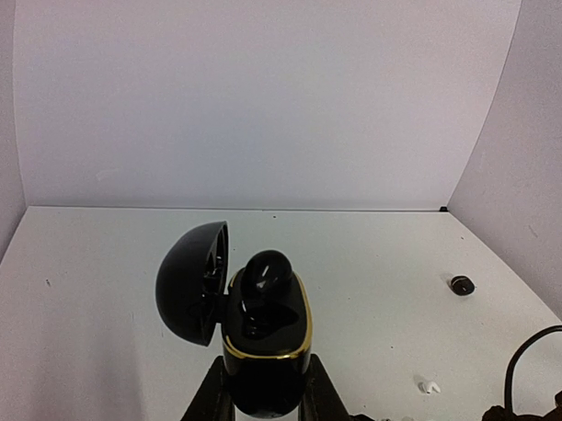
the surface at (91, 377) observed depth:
26.1cm.
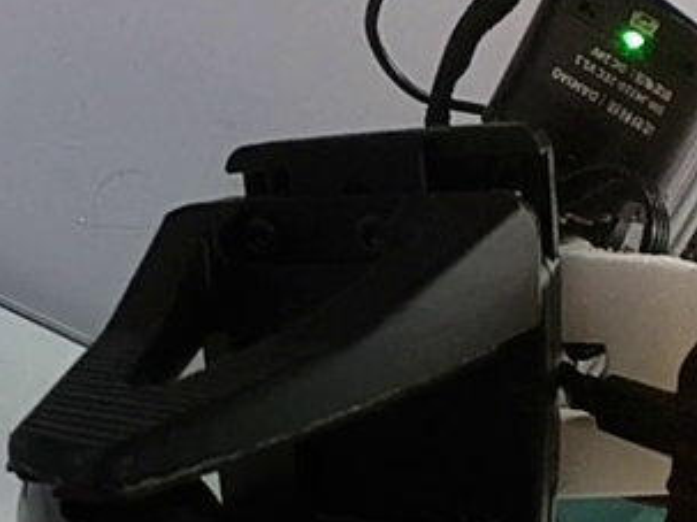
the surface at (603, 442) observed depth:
16.0cm.
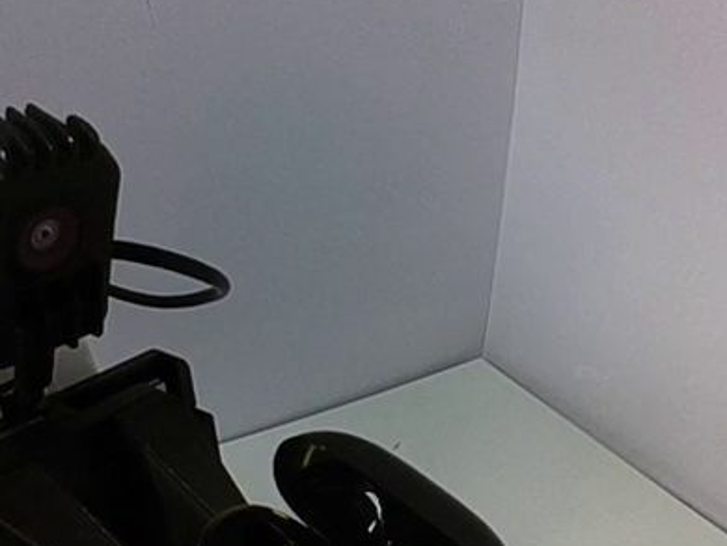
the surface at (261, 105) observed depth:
54.9cm.
